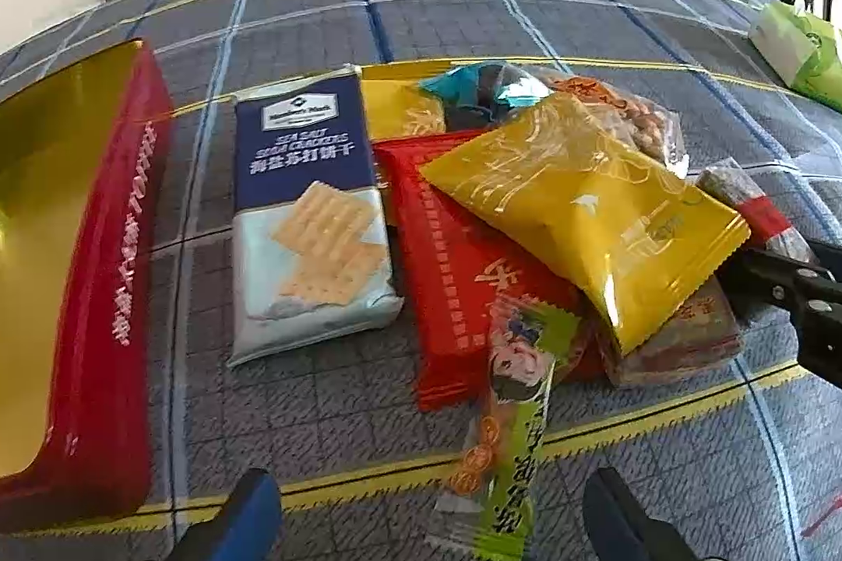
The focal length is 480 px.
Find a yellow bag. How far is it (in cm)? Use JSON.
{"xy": [598, 210], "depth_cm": 13.3}
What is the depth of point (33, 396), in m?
0.14
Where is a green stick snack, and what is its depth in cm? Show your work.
Location: (485, 512)
Edge pixels: (473, 555), (544, 303)
Apparent size = √((544 − 473)² + (555 − 303)²) = 262 px
Physical size ≈ 7.5 cm
Depth = focal length × physical size ÷ apparent size = 480 × 7.5 ÷ 262 = 13.7 cm
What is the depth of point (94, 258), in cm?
11.9
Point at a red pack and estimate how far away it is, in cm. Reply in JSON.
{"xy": [459, 263], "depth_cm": 15.2}
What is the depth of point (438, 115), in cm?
18.6
